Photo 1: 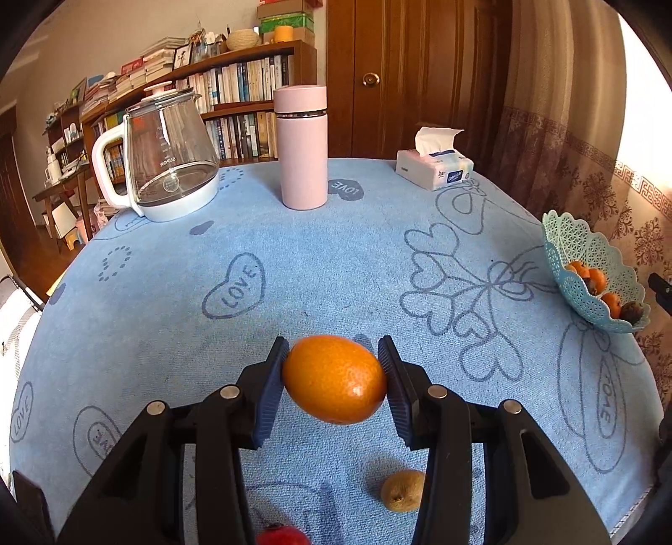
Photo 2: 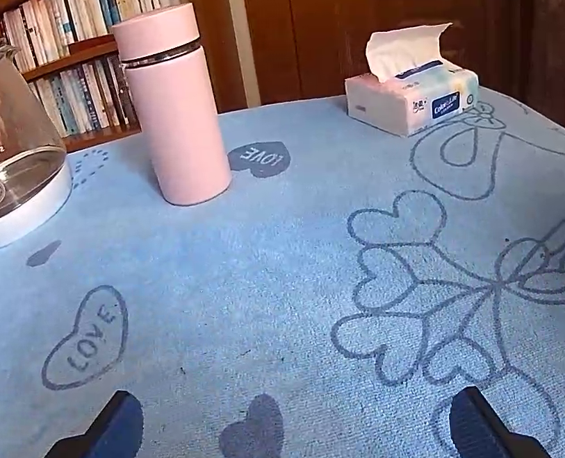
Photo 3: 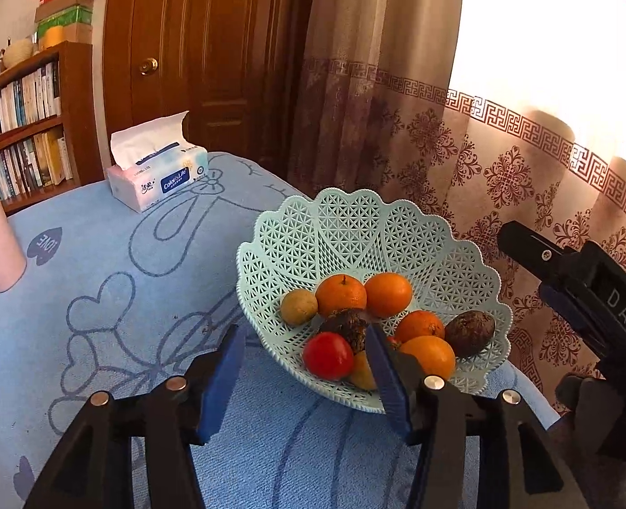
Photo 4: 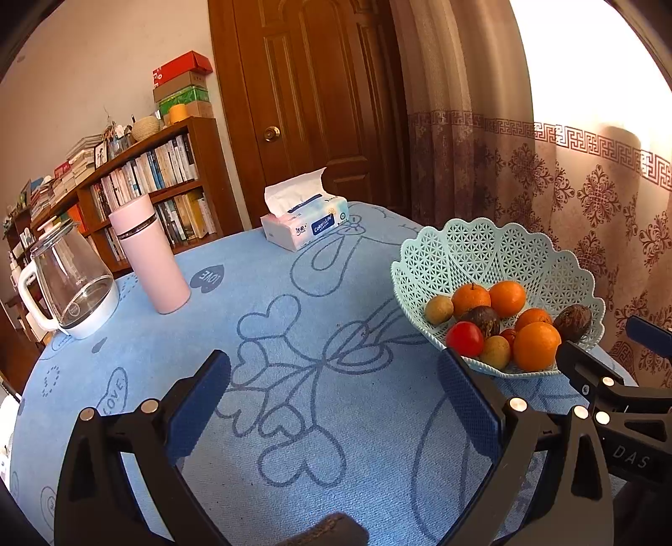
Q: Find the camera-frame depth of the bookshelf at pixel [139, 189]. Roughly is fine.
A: Around 91 cm.
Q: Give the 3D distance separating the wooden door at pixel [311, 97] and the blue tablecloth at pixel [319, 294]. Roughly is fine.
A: Around 102 cm.
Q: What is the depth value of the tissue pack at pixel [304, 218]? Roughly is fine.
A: Around 39 cm.
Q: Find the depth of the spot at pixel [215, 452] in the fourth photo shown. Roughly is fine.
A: Around 15 cm.
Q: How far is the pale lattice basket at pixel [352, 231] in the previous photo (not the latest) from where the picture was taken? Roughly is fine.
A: Around 27 cm.
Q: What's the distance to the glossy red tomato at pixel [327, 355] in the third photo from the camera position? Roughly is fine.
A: Around 15 cm.
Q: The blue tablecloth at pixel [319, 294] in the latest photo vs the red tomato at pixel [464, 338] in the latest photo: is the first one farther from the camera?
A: Yes.
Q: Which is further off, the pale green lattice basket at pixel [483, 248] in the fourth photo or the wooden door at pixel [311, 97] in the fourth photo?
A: The wooden door.
